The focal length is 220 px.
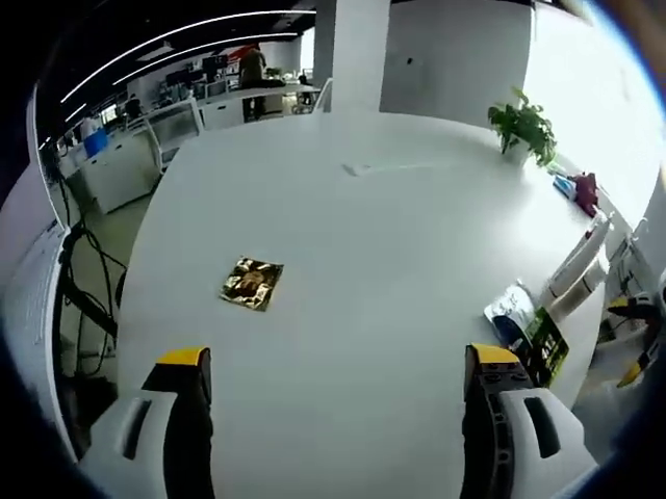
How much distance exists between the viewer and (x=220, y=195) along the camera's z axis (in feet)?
1.20

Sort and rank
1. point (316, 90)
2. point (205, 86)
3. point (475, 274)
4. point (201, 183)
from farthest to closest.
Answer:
point (205, 86) > point (316, 90) > point (201, 183) > point (475, 274)

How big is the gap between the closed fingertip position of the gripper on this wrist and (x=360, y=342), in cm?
8.9

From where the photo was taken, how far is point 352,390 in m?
0.17

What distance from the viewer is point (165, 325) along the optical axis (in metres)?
0.19

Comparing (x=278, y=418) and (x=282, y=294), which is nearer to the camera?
(x=278, y=418)

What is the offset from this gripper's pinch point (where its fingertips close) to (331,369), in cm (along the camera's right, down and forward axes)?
(-0.3, 6.0, 5.7)

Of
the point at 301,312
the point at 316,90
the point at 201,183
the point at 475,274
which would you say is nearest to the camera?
the point at 301,312

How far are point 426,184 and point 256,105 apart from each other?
3.97 metres

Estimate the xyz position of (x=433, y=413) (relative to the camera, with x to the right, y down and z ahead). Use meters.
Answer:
(0.089, 0.152, 0.148)

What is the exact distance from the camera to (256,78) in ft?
9.25

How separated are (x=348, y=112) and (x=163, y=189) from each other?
0.82 metres

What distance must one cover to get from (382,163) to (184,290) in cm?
46.1

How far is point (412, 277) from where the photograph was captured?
0.26 m

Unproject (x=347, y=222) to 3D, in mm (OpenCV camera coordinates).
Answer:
(14, -39, 321)

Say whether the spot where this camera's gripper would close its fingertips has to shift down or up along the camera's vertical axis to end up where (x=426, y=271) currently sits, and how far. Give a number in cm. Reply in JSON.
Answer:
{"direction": "up", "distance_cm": 2.2}

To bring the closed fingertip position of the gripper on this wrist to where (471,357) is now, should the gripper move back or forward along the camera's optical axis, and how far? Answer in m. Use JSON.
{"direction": "back", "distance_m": 0.039}

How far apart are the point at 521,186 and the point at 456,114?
2384 mm

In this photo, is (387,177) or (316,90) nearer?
(387,177)

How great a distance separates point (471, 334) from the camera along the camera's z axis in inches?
8.00

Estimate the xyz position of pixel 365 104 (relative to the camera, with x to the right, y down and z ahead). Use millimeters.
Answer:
(368, -1906, 2428)

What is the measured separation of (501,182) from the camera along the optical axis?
500mm

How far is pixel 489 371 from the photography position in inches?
2.67

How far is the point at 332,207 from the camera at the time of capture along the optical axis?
0.34 meters

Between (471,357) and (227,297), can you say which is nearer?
(471,357)

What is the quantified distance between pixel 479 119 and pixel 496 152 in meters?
1.85

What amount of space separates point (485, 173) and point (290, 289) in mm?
637
